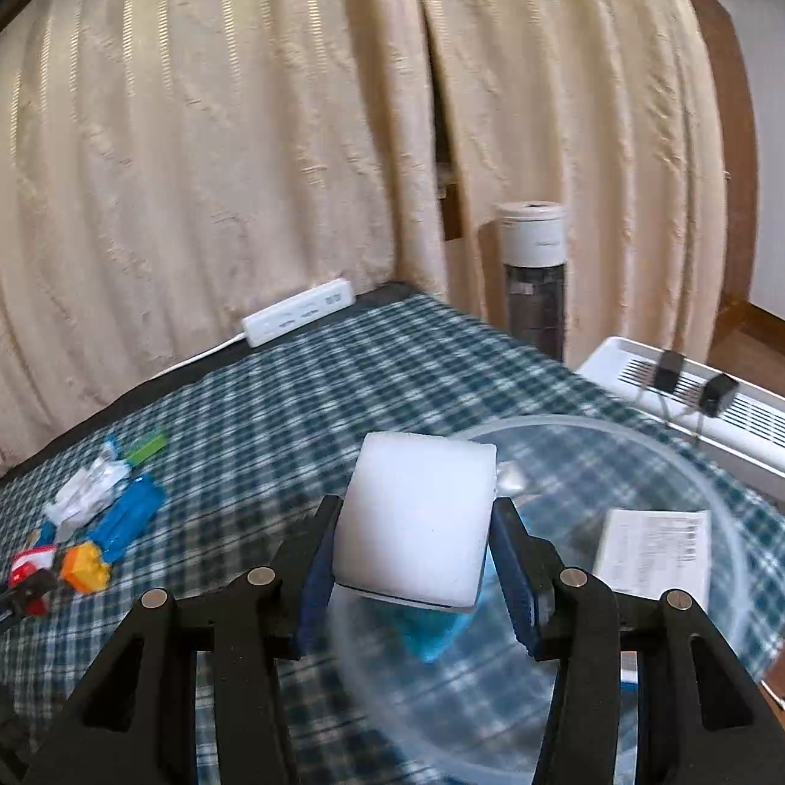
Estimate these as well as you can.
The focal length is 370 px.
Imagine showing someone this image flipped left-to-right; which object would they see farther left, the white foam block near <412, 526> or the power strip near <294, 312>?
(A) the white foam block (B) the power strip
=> (A) the white foam block
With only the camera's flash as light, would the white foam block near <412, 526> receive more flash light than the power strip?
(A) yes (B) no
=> (A) yes
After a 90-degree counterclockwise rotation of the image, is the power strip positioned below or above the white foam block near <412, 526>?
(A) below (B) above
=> (A) below
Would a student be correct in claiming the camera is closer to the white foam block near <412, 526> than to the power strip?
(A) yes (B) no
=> (A) yes
